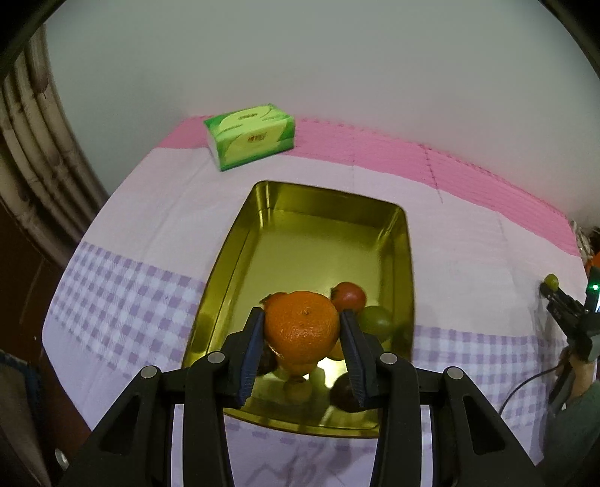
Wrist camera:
How much depth separates the worktop located at (150, 232) from the spot at pixel (446, 200)? Write numbers in words.
Answer: six centimetres
Which is closer: the green tissue box located at (250, 135), the green fruit located at (377, 320)?
Answer: the green fruit
Tell me the distance from the viewpoint to the spot at pixel (173, 122). Write numbers in words.
Answer: forty-eight centimetres
Of the spot at pixel (332, 215) and the red fruit located at (350, 296), is the latter farther from the camera?
Answer: no
Guess how far the pink mat located at (393, 149) is from the lens. Write numbers in words.
Answer: thirty-nine centimetres
Judge whether the orange located at (302, 327) lies more than 20 centimetres away from the camera.
Answer: no
Pick the nearer of the spot at pixel (340, 99) and the gold tray located at (239, 262).
Answer: the gold tray located at (239, 262)
From the camera, how far is the spot at pixel (420, 161)? Write numbers in words.
Answer: thirty-eight centimetres
